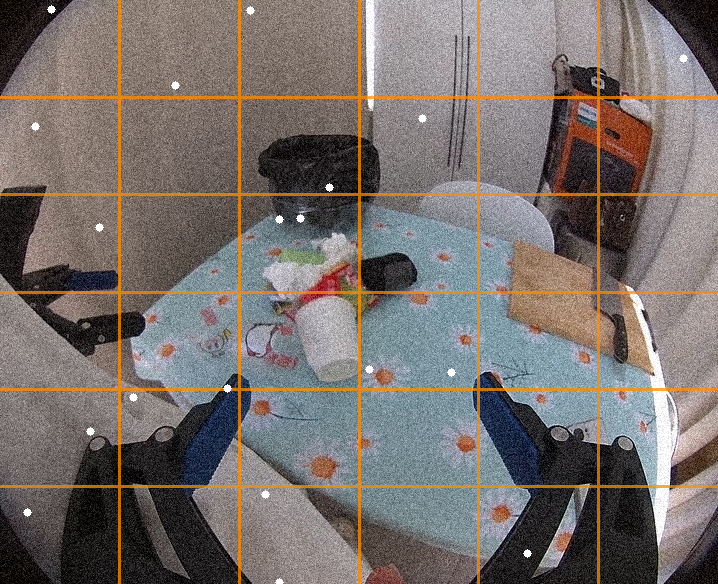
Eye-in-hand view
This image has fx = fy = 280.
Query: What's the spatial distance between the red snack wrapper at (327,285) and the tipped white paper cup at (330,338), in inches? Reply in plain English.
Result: About 3.8 in apart.
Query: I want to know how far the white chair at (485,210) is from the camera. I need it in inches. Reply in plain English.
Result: Maybe 25.8 in.
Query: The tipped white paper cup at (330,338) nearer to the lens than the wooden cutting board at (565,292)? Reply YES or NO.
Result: YES.
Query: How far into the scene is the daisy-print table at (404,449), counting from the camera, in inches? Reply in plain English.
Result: Approximately 10.5 in.
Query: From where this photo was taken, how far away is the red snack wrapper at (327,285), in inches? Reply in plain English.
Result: Close to 15.2 in.
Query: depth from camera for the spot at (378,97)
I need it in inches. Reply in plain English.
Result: 50.4 in.
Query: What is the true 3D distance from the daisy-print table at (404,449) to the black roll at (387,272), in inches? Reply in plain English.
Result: Estimated: 10.0 in.
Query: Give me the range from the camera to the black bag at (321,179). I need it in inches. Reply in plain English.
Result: Roughly 18.3 in from the viewpoint.
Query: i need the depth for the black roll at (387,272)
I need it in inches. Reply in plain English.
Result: I'd say 16.4 in.
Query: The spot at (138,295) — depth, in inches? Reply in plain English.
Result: 22.0 in from the camera.
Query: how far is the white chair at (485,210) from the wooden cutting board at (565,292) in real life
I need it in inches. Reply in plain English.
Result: Approximately 13.0 in.
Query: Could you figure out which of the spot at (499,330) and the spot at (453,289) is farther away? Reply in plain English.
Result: The spot at (453,289) is further away.
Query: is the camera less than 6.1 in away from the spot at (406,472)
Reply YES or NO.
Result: NO.
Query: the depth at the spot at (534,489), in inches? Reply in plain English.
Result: Estimated at 2.1 in.
